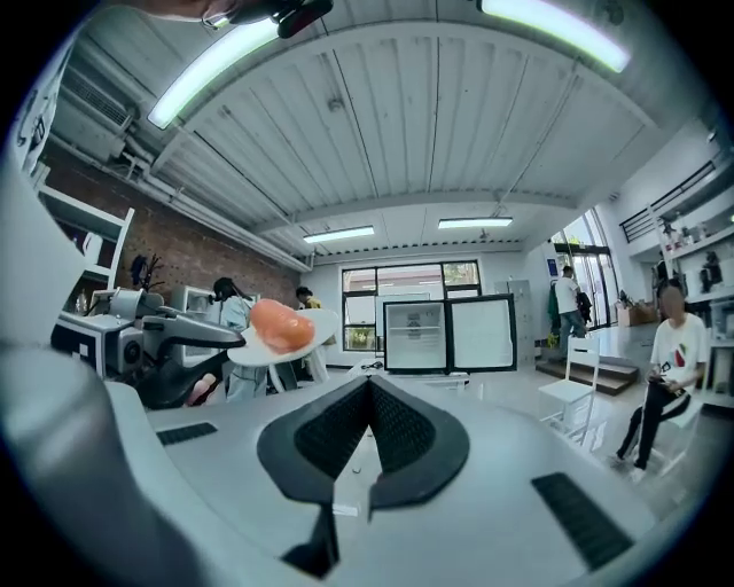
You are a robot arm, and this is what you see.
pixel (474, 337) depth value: 0.9 m
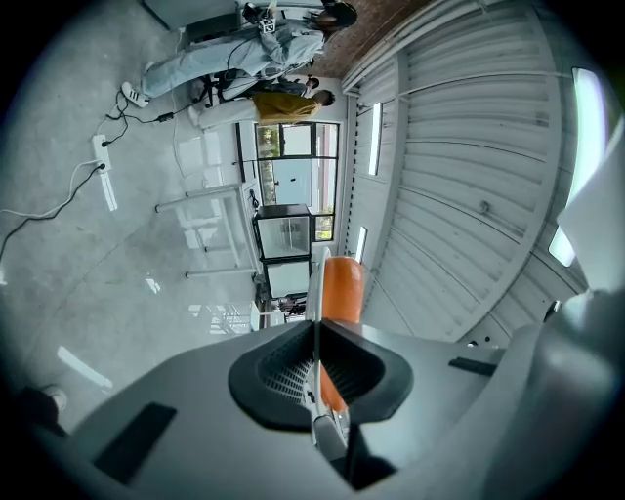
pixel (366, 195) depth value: 3.2 m
